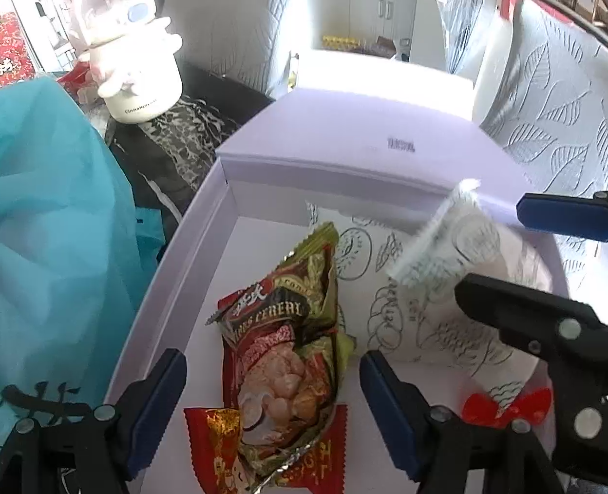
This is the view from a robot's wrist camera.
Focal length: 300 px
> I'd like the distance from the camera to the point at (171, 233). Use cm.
21.2 cm
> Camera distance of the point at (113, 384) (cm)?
9.6 cm
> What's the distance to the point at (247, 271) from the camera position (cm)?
18.9 cm
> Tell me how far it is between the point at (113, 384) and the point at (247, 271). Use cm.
11.0 cm
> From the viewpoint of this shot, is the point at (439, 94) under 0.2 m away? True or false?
False
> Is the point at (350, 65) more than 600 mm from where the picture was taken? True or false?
False
